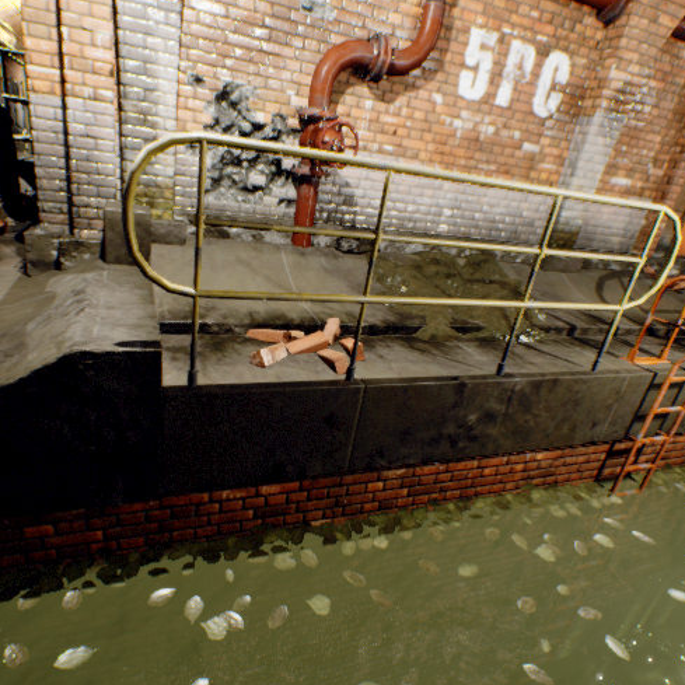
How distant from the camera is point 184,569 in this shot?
274cm

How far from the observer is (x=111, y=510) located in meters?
2.59

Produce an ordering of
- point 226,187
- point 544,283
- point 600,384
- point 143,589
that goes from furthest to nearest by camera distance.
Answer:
point 544,283
point 226,187
point 600,384
point 143,589

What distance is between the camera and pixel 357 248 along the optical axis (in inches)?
196

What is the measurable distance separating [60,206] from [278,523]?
10.8ft

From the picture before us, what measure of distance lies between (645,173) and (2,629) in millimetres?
8242

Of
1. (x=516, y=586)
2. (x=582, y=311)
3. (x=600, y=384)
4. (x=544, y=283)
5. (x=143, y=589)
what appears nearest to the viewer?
(x=143, y=589)

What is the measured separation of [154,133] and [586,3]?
4.59 meters

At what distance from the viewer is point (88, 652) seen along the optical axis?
85.6 inches

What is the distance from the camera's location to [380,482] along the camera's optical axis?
3.43 m

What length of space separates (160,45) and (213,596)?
14.0 ft

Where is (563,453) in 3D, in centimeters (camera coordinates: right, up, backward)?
(197, -100, -422)

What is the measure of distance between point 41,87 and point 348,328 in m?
3.14

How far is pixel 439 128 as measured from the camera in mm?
4926

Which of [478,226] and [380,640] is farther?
[478,226]

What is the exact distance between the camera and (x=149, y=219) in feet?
11.6

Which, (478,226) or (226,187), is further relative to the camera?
(478,226)

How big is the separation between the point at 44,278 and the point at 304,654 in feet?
13.3

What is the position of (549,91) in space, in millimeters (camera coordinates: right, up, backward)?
(2281, 2793, -5304)

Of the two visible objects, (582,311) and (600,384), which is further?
(582,311)

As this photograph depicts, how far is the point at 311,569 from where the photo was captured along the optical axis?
11.5 ft

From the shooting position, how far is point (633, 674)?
6412 mm

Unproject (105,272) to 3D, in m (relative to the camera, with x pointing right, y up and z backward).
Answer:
(-1.84, 0.54, -3.33)
